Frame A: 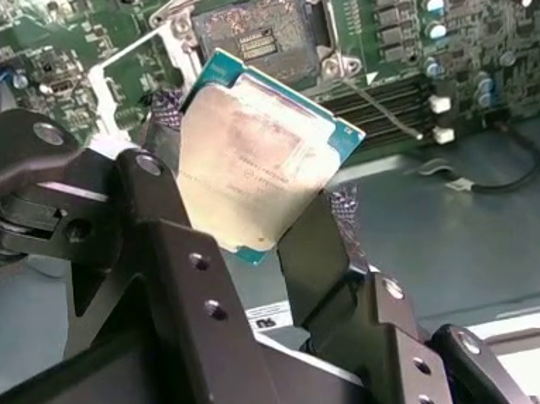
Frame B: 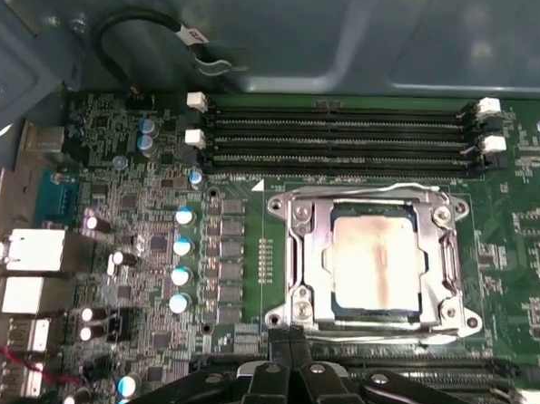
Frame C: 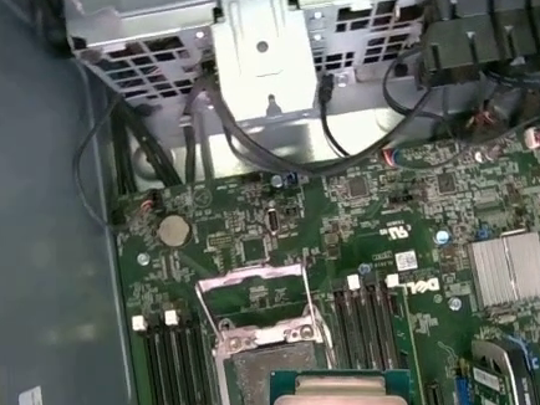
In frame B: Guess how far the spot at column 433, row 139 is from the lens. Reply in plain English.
The camera is 19.0 centimeters from the spot at column 433, row 139.
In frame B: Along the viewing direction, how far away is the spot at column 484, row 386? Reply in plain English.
The spot at column 484, row 386 sits about 16.2 centimeters away.
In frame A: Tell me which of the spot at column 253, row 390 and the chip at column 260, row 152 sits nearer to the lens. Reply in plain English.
I'd say the spot at column 253, row 390.
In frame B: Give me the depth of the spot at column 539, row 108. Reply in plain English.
The camera is 19.9 centimeters from the spot at column 539, row 108.
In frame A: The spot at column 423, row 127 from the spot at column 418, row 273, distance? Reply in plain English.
The distance is about 10.4 centimeters.
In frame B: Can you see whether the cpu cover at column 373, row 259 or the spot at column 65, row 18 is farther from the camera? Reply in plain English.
The cpu cover at column 373, row 259 is more distant.
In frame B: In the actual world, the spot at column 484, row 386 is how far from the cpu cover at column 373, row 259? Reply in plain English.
About 7.5 centimeters.
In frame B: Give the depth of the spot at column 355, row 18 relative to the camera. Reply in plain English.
It's about 14.6 centimeters away.
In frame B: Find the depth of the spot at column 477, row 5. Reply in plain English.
Somewhere near 13.7 centimeters.
